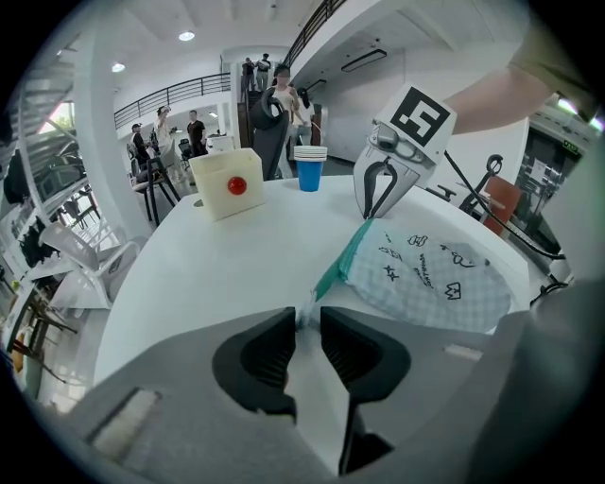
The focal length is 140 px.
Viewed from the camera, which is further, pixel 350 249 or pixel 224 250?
pixel 224 250

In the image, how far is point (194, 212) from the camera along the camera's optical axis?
0.841 ft

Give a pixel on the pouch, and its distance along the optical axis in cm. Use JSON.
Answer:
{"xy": [430, 275], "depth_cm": 11.4}

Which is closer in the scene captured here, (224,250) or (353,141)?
(224,250)

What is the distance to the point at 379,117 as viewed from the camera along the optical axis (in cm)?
13.5

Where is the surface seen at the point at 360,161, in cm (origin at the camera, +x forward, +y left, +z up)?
(19.1, -8.6, 11.5)

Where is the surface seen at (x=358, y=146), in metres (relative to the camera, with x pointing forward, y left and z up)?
(2.839, -1.275, 2.121)

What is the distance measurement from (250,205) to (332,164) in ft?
11.00

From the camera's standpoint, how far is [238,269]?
14.8cm

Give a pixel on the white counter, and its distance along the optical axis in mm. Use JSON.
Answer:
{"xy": [218, 266], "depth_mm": 151}

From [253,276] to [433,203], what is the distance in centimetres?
48.3

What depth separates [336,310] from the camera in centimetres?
10.0

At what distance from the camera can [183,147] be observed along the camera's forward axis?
240.3 cm

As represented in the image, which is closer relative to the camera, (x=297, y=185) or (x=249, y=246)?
(x=249, y=246)

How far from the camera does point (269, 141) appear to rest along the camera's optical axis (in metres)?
0.56

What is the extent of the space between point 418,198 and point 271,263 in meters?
0.44

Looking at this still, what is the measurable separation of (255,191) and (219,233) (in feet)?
0.32

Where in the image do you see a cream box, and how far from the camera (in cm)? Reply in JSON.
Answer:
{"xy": [226, 182], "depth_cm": 20.2}

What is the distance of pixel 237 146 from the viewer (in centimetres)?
208.6

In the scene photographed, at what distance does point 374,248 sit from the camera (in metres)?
0.15
